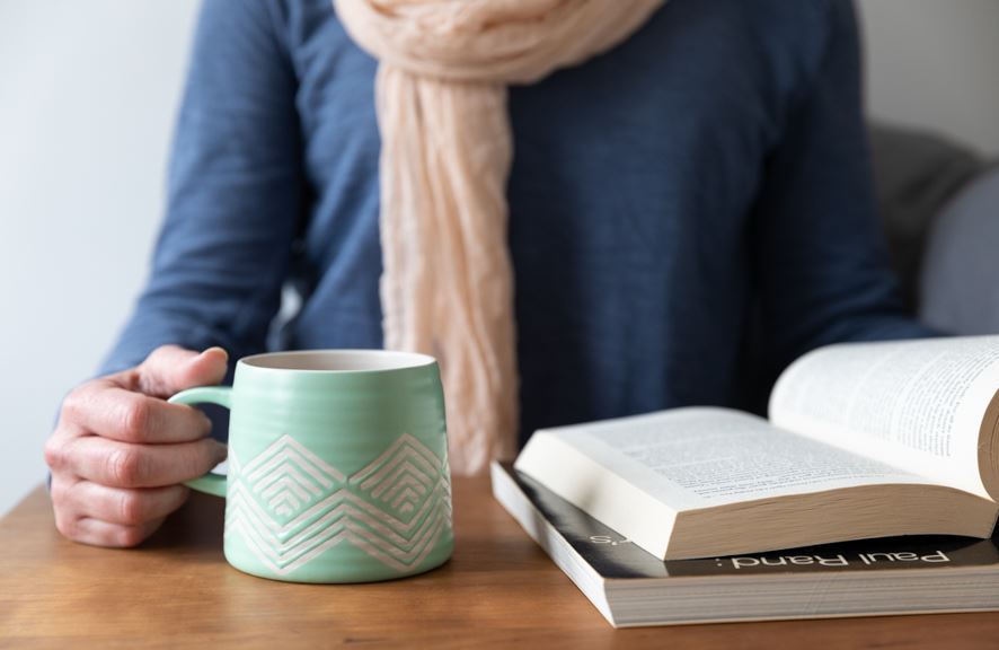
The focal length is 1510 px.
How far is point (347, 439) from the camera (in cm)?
59.6
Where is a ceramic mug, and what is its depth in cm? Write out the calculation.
Position in the image: (333, 465)
Opposite edges: (193, 388), (452, 539)
Span in pixels = √((452 - 193)² + (539 - 388)²) = 300 px
Physical span ≈ 12.0 cm
Distance from the camera = focal length × physical span / span in pixels = 1510 × 12.0 / 300 = 60.4 cm
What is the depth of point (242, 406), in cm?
61.4
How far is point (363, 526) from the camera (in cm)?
60.2
